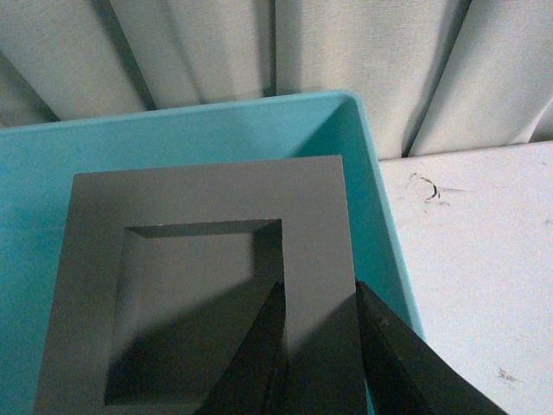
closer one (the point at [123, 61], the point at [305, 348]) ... the point at [305, 348]
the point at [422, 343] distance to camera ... 7 cm
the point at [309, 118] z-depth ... 22 cm
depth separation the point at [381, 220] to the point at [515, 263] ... 9 cm
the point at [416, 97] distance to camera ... 25 cm
